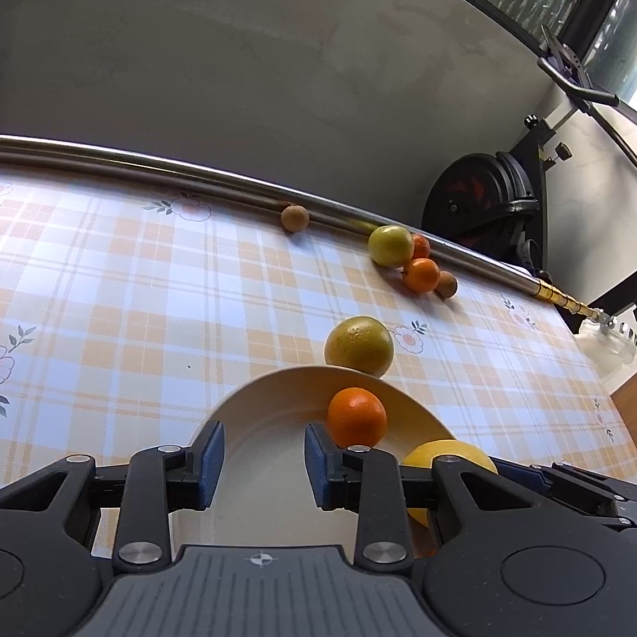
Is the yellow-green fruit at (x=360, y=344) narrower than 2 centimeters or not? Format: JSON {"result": false}
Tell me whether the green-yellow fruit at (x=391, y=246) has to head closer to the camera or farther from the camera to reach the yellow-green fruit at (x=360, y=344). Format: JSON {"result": "closer"}
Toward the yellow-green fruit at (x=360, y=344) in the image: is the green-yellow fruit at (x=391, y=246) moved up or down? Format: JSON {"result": "down"}
